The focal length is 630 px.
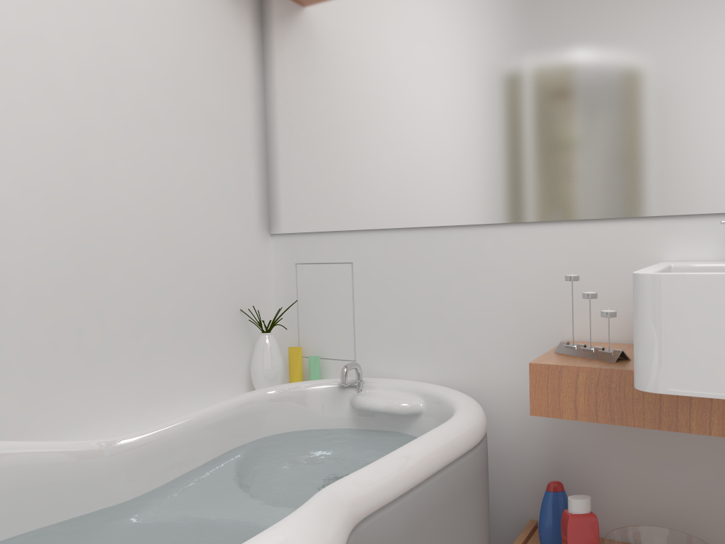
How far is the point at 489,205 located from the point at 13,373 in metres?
1.31

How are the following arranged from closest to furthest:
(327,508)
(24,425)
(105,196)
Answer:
1. (327,508)
2. (24,425)
3. (105,196)

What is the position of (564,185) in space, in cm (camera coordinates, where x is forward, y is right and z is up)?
(172, 55, 24)

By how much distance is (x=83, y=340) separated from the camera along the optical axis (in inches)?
63.7

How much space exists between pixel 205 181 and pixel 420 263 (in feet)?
2.39

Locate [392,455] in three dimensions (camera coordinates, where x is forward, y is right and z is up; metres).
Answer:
(1.26, 0.06, -0.37)

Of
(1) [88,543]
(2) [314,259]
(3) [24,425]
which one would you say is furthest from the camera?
(2) [314,259]

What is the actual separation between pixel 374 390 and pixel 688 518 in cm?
91

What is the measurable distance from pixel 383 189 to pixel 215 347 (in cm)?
74

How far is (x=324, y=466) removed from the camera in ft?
5.21

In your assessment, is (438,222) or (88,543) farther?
(438,222)

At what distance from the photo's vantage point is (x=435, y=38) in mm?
1896

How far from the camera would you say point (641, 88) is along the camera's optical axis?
5.29ft

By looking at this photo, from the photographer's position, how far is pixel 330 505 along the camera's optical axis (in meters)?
0.99

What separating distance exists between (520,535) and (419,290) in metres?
0.76

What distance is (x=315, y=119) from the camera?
2.14m

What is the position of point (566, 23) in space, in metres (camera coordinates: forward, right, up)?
(1.70, 0.55, 0.67)

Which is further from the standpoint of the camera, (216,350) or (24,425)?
(216,350)

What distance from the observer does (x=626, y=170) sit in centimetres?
164

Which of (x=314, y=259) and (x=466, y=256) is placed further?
(x=314, y=259)

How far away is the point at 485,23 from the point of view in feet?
5.96

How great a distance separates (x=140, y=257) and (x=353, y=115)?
81 centimetres

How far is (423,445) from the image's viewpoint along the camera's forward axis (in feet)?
4.38
